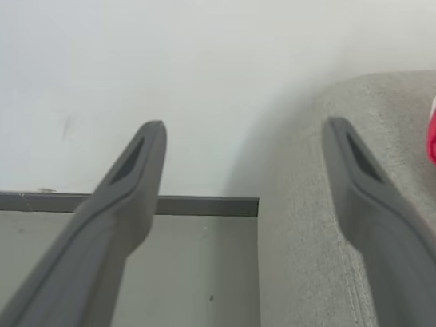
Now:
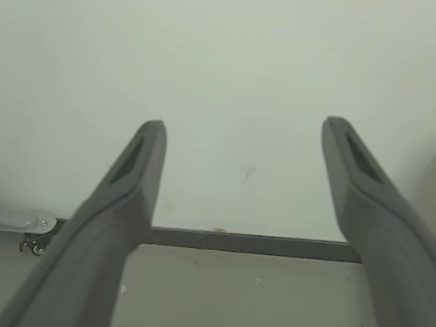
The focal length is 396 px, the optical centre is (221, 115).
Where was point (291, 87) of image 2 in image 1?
[102, 10]
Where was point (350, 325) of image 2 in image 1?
[198, 298]
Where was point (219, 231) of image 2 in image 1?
[46, 191]
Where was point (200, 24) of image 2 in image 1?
out of view
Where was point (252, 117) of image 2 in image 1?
[54, 52]
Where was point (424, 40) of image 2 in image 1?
out of view
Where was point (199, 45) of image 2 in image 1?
out of view
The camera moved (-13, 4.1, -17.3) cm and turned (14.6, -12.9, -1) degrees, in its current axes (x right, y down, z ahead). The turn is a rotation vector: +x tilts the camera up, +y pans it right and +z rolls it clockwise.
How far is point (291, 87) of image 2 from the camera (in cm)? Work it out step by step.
Match in image 1: (102, 10)
Lens distortion: small
Corrected for the turn = (102, 10) rotated by (-14.6, 12.9, 1) degrees = (198, 115)
Parallax in x = 198 - 291 = -93 px
Pixels from centre = 198 - 221 = -23 px
Depth = (focal length · move right - pixels from centre · move ahead) / parallax = (396 · (-13) - (-23) · (-17.3)) / (-93) = (-5148 - 397.9) / (-93) = -5545.9 / (-93) = 59.6 cm
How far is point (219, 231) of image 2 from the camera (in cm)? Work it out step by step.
Match in image 1: (46, 191)
Lens distortion: small
Corrected for the turn = (46, 191) rotated by (-14.6, 12.9, 1) degrees = (133, 291)
Parallax in x = 133 - 219 = -86 px
Pixels from centre = 133 - 221 = -88 px
Depth = (focal length · move right - pixels from centre · move ahead) / parallax = (396 · (-13) - (-88) · (-17.3)) / (-86) = (-5148 - 1522.4) / (-86) = -6670.4 / (-86) = 77.6 cm
